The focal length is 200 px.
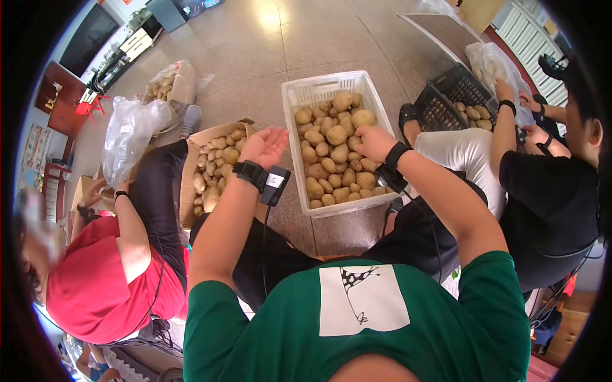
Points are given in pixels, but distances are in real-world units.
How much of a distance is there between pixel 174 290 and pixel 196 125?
2.462ft

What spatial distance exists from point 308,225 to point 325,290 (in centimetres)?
51.7

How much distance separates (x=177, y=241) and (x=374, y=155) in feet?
2.07

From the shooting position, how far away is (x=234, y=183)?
12.61 inches

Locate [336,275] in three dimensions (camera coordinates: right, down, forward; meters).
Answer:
(0.039, 0.124, 0.301)

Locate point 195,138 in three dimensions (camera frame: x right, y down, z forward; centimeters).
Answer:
(-49.8, -26.0, 70.1)

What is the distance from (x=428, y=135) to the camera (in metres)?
0.56

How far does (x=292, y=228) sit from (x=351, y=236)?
0.789 feet

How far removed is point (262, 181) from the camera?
337mm

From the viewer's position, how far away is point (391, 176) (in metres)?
0.35

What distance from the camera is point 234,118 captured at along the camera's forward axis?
0.91 m

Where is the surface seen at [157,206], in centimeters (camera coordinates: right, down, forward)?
(-47.5, 2.3, 45.9)

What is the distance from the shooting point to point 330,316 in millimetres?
224

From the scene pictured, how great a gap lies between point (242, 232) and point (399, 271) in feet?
0.90

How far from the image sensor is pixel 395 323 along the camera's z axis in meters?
0.20

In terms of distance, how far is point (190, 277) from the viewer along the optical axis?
10.20 inches

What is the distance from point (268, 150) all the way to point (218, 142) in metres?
0.46

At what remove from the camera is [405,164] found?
1.061ft
